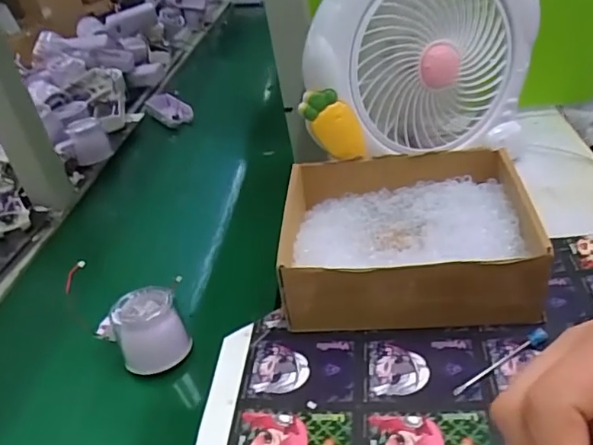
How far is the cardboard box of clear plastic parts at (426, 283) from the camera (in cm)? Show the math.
Edge pixels: (276, 256), (551, 243)
Real size: about 25.6 cm
Apparent size = sqrt((551 - 276)^2 + (256 - 243)^2) = 275 px
Focal length: about 550 px
Distance from the camera = focal length * real size / apparent size = 550 * 25.6 / 275 = 51.2 cm
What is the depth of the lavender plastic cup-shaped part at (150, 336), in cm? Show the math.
Edge pixels: (127, 292), (160, 373)
Real size: about 7.6 cm
Apparent size = sqrt((160 - 127)^2 + (373 - 292)^2) = 87 px
Distance from the camera = focal length * real size / apparent size = 550 * 7.6 / 87 = 48.0 cm
